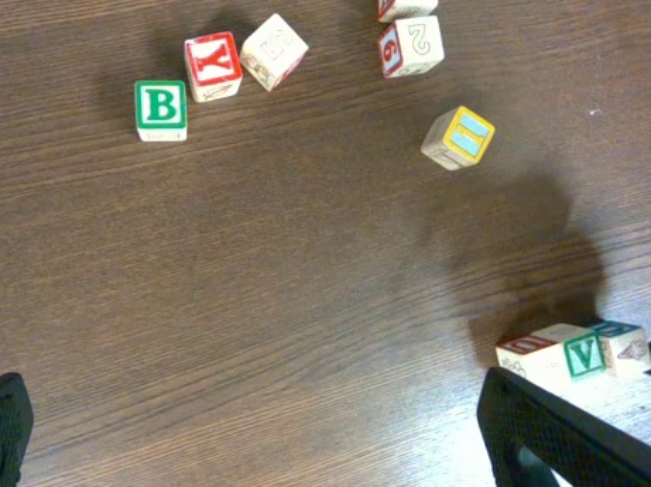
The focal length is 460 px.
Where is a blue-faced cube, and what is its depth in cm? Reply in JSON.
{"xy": [459, 136], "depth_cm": 30.2}
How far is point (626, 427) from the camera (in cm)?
35.3
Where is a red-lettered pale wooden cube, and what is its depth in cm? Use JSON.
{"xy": [211, 55], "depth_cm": 28.0}
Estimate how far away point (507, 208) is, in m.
0.34
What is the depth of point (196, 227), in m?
0.31
